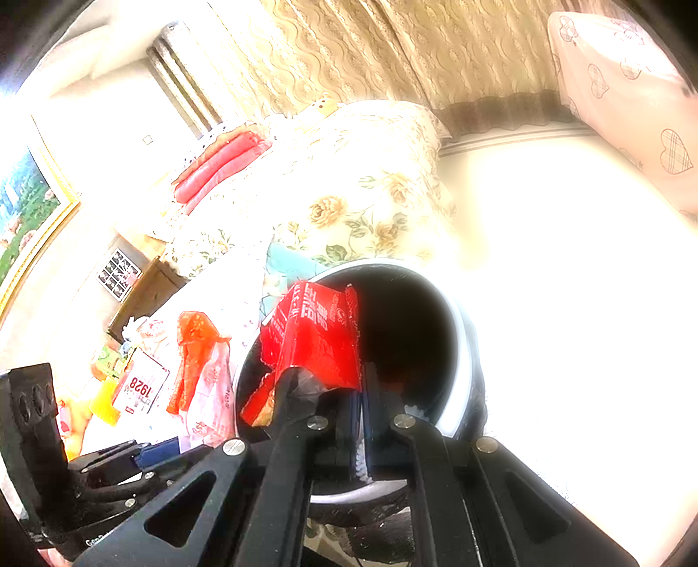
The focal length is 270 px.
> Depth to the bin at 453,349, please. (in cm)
Roughly 15 centimeters from the viewpoint.
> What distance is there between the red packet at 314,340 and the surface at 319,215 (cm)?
Looks like 80 centimeters.
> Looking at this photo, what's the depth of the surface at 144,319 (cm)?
It's roughly 31 centimeters from the lens.
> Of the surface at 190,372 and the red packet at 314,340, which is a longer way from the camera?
Looks like the surface at 190,372.
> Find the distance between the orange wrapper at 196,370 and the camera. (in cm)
Its depth is about 15 centimeters.
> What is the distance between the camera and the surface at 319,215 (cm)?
Looks like 85 centimeters.
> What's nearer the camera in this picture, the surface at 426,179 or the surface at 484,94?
That's the surface at 426,179.
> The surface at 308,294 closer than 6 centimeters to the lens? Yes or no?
No.
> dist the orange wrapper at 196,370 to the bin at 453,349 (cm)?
Best guess: 16 centimeters.
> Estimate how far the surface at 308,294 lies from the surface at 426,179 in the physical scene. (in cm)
~76 centimeters
